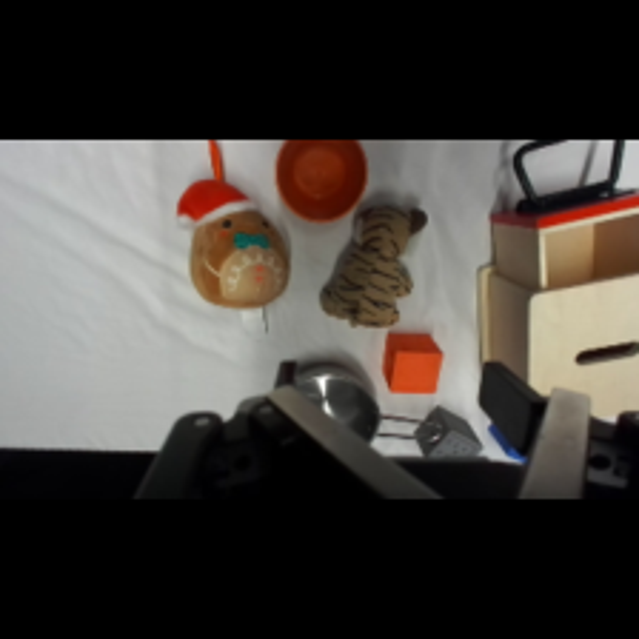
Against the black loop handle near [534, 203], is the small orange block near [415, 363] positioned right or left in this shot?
Left.

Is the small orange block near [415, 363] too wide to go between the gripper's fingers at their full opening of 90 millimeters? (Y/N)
N.

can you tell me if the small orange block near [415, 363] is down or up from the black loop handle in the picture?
Down.

